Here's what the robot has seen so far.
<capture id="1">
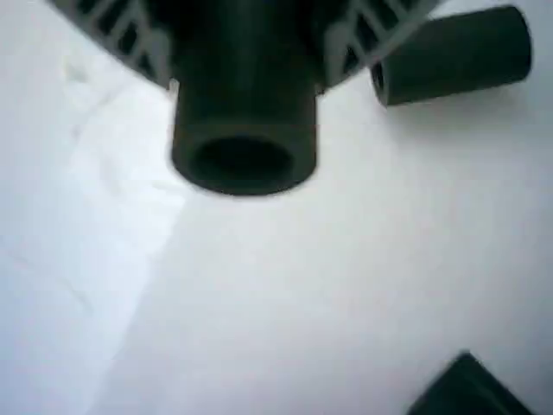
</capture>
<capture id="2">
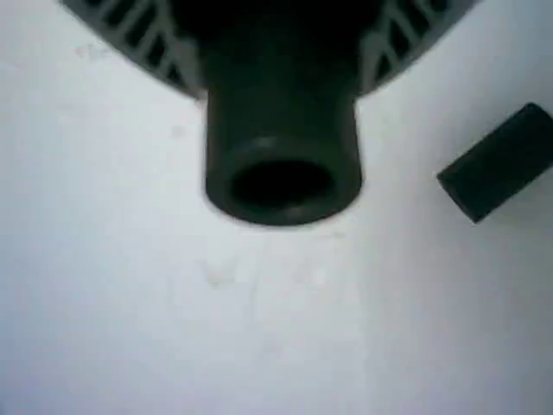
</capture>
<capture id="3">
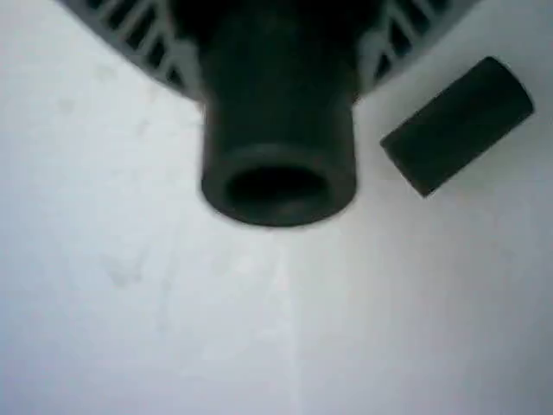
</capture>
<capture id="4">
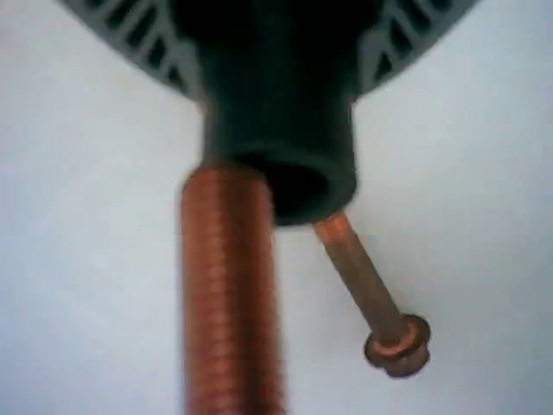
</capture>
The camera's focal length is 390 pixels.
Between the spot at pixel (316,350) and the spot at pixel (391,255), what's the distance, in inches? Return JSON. {"answer_in": 2.7}
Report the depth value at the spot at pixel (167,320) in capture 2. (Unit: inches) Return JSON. {"answer_in": 10.1}
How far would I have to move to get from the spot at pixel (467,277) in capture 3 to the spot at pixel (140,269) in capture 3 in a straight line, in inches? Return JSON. {"answer_in": 7.6}
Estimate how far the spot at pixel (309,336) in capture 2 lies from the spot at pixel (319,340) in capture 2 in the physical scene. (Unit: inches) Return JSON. {"answer_in": 0.3}
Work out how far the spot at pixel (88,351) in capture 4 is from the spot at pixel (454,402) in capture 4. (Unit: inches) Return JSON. {"answer_in": 7.4}
